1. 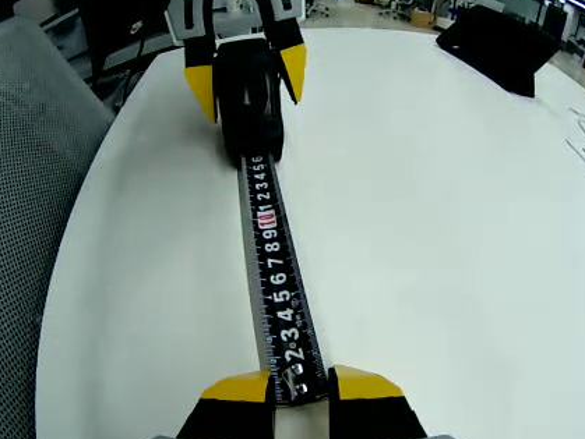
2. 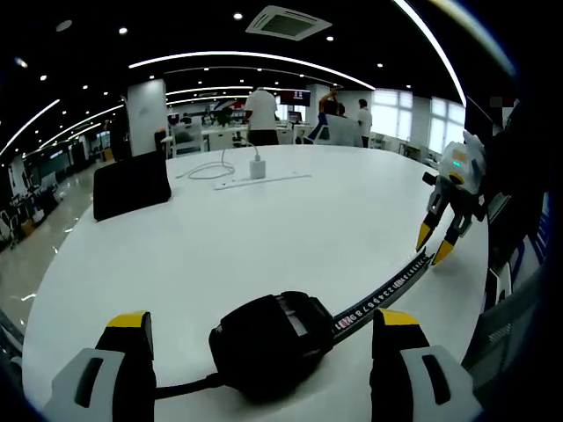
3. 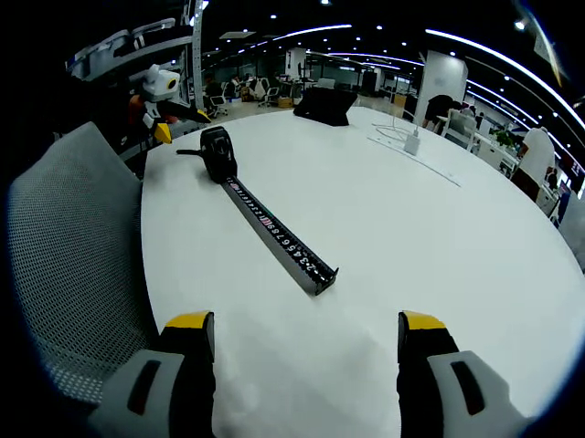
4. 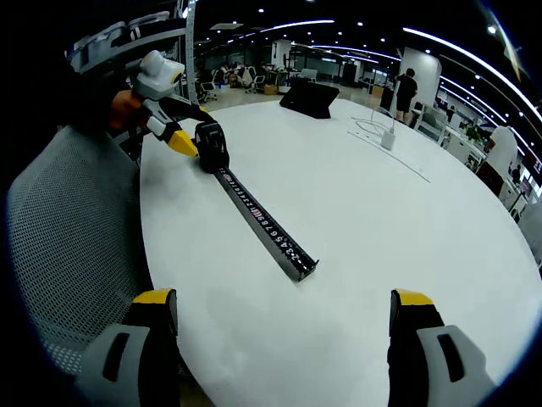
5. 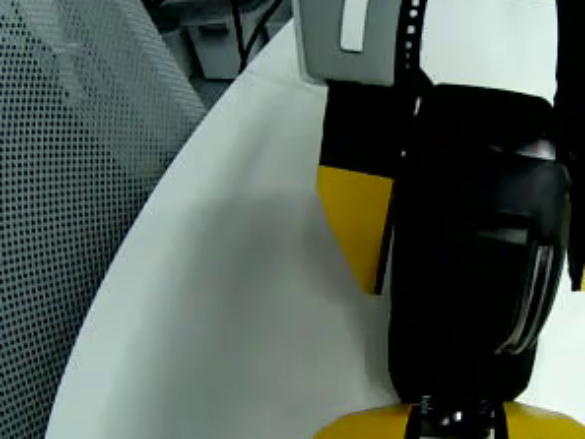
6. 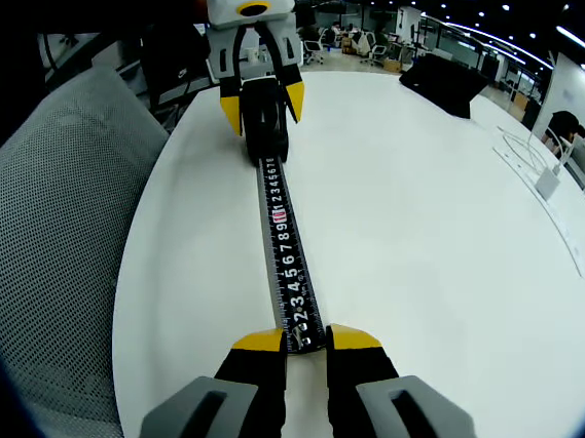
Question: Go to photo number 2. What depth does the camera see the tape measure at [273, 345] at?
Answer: about 7.8 cm

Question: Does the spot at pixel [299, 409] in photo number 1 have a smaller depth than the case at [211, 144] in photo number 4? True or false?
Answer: true

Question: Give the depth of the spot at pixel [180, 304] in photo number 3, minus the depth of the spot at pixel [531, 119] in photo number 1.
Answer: -14.5 cm

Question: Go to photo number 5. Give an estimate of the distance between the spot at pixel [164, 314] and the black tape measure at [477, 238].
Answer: about 14.0 cm

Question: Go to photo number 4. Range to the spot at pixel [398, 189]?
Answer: about 31.5 cm

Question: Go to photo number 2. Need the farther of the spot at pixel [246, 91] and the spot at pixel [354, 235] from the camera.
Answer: the spot at pixel [246, 91]

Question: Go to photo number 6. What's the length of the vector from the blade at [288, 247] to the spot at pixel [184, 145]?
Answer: about 24.5 cm

